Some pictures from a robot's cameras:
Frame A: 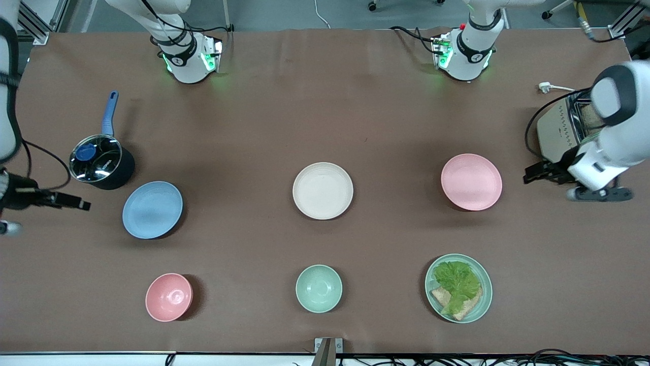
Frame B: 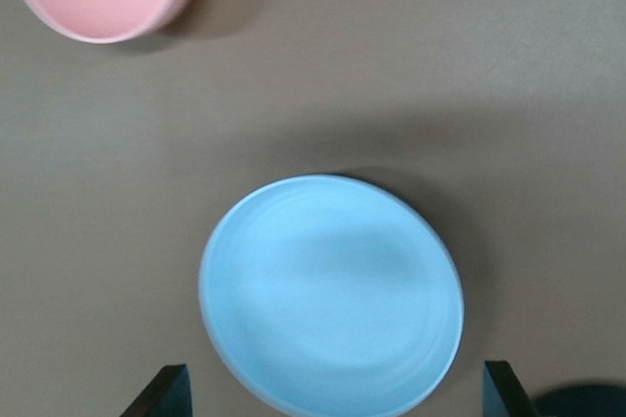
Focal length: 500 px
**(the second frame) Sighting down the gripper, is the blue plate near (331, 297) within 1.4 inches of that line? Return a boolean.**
False

